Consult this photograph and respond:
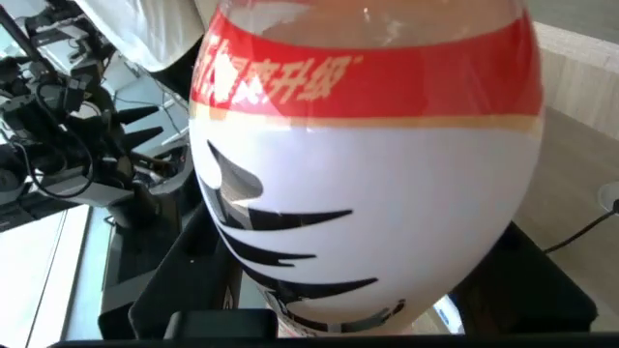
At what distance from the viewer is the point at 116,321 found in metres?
0.537

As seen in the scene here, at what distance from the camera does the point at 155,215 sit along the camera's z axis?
710mm

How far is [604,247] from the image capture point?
43.8 cm

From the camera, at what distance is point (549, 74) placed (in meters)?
0.561

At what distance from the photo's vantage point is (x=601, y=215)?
46.7cm

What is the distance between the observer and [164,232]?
2.245 ft

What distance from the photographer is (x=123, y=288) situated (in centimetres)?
56.2

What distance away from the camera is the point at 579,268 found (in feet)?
1.414
